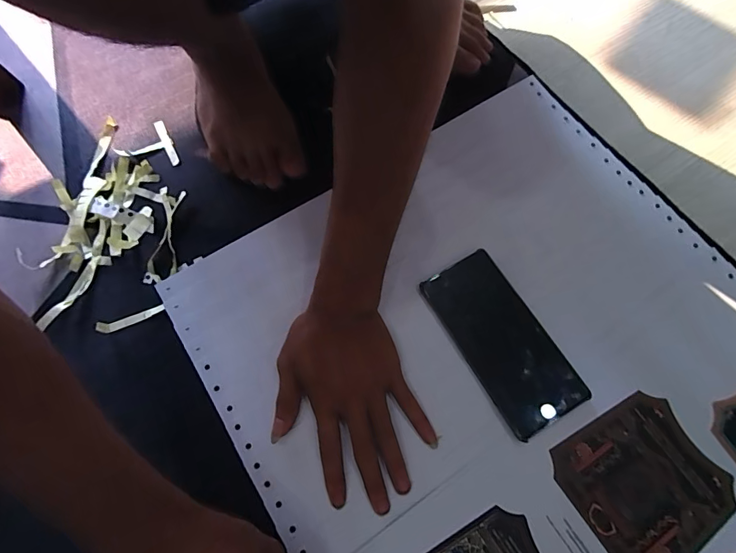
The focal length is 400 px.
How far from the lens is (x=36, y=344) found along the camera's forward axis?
10.30 inches

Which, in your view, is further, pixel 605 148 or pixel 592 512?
pixel 605 148

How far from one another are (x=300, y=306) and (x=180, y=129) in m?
0.270

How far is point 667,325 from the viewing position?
0.378m

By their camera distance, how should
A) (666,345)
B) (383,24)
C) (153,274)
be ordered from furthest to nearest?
1. (153,274)
2. (666,345)
3. (383,24)

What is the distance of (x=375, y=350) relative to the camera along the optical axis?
1.149 ft

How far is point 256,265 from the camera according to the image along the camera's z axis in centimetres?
41.9

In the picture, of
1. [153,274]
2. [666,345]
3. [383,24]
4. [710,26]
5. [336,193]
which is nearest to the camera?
[383,24]

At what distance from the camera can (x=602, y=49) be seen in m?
0.508

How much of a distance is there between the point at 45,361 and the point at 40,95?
1.398ft

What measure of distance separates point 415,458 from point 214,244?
29.9cm

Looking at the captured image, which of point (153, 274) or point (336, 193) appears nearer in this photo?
point (336, 193)

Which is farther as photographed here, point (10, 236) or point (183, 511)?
point (10, 236)

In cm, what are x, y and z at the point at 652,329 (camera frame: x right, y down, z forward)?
(27.3, 5.1, 37.6)

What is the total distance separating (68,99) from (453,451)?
1.941 ft

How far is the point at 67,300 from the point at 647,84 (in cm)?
70.4

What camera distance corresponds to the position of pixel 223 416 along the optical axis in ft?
1.219

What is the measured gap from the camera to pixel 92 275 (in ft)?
1.395

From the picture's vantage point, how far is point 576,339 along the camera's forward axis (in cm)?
37.0

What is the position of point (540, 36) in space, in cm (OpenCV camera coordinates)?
(22.7, -31.6, 52.0)

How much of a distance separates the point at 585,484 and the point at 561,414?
0.193 ft

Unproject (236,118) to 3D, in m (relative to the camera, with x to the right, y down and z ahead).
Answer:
(-0.140, -0.169, 0.433)

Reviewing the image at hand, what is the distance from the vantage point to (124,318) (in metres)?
0.404
